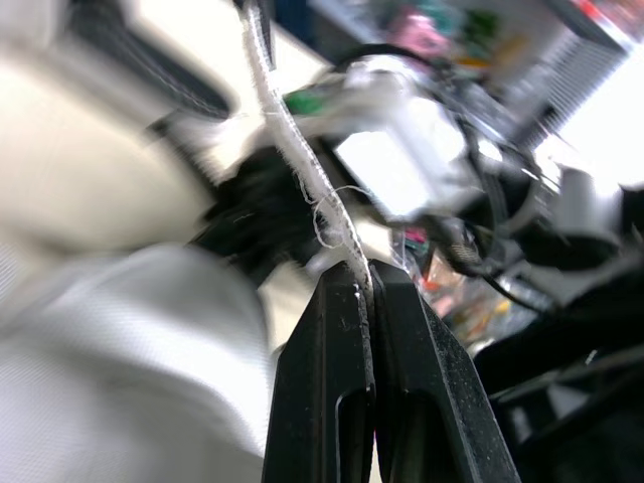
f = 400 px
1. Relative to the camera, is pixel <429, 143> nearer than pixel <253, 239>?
yes
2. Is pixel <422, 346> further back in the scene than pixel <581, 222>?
no
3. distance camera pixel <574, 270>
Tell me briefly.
It's about 28.3 cm away.
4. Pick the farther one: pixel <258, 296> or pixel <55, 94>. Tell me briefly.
Pixel <55, 94>, it's more distant.
